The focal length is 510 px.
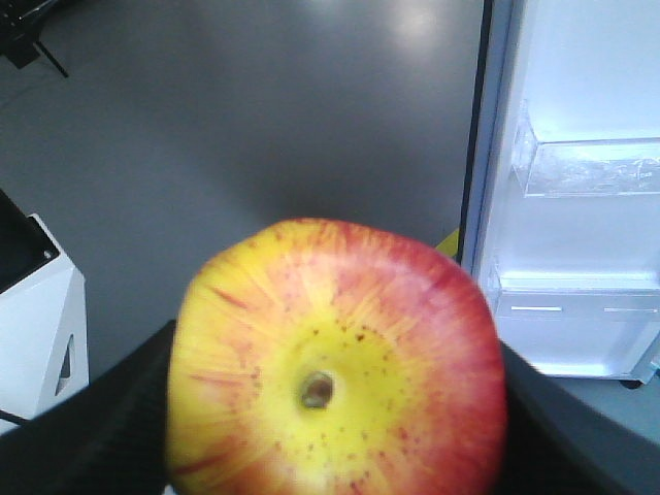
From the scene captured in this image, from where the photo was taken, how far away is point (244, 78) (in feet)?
7.142

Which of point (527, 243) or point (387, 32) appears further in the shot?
point (387, 32)

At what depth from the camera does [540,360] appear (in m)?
1.058

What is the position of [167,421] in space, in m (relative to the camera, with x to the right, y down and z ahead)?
(-0.029, 0.034, 0.092)

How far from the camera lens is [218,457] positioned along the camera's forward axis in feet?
0.283

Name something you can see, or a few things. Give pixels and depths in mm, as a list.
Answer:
- grey floor (259,124): 1951 mm
- apple (335,372): 92 mm

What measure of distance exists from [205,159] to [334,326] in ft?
6.002

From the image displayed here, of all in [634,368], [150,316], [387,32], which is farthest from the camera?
[387,32]

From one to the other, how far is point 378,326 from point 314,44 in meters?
2.366

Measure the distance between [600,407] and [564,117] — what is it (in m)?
0.796

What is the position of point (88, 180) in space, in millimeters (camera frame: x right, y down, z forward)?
(-874, -171, 1840)

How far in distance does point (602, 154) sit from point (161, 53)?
2.279 meters

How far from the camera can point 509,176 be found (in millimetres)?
656

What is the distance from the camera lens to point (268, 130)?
1.914 m

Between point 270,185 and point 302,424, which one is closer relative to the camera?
point 302,424

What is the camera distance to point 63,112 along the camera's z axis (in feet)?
7.100

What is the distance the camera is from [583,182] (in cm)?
58.3

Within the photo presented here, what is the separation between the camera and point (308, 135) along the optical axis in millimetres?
1867
